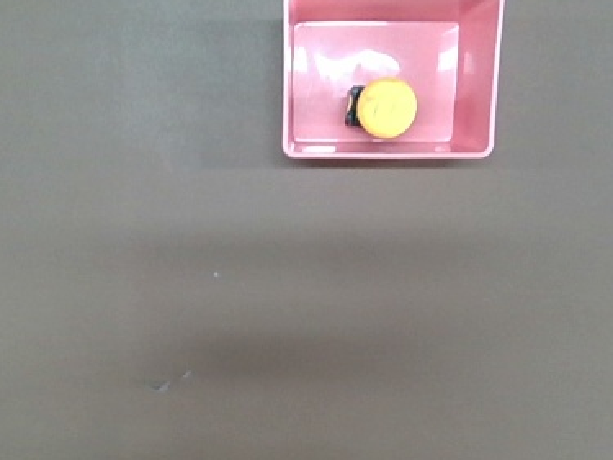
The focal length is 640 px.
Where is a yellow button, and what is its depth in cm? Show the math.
Location: (388, 103)
Edges: (386, 77), (386, 138)
Span in the image = 138 - 77 = 61 px
Physical span ≈ 3.9 cm
Depth = focal length · physical span / span in the image = 640 · 3.9 / 61 = 40.9 cm
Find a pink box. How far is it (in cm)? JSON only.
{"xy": [435, 38], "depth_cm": 48.1}
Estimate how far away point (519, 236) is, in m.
0.516
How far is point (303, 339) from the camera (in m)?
0.538
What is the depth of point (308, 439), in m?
0.559
